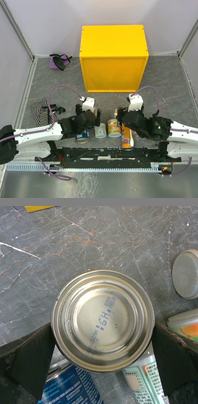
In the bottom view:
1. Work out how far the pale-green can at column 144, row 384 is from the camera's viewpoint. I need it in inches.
6.7
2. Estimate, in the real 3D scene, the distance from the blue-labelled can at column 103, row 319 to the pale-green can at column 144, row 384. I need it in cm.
9.4
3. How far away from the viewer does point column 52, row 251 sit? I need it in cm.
24.9
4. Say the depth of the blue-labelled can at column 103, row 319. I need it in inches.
5.1
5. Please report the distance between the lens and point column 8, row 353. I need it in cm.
8.3
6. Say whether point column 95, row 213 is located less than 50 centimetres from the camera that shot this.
yes
